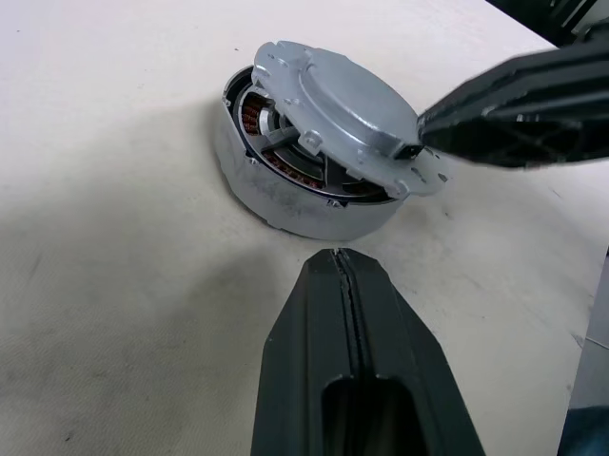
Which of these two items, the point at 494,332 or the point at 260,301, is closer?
the point at 260,301

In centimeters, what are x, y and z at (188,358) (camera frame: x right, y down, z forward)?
(-3.2, 3.6, 10.2)

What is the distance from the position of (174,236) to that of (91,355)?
43 millimetres

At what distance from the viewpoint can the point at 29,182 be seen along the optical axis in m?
0.12

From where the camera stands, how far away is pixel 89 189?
123 millimetres

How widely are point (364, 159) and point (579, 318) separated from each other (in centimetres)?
13.9

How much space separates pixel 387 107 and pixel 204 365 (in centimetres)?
10.6

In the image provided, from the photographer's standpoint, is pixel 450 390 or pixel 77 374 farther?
pixel 77 374

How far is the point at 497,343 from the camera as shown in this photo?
145 mm

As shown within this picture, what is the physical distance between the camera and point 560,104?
0.325ft

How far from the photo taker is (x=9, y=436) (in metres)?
0.08

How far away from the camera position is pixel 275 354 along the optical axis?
63mm

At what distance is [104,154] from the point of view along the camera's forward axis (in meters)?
0.13

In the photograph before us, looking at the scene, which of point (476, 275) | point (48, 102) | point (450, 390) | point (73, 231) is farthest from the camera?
point (476, 275)

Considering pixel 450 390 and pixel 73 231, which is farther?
pixel 73 231

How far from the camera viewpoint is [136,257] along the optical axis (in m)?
0.11

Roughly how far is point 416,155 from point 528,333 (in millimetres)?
91

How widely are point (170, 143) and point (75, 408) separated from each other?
9.7 centimetres

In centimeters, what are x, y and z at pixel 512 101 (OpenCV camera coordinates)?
(5.8, -3.6, 10.3)

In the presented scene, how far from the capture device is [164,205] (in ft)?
0.42

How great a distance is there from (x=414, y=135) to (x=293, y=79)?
47 millimetres

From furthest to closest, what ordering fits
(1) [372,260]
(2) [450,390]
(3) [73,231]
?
1. (3) [73,231]
2. (1) [372,260]
3. (2) [450,390]

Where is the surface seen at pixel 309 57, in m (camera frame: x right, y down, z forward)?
(0.002, -0.064, 0.139)
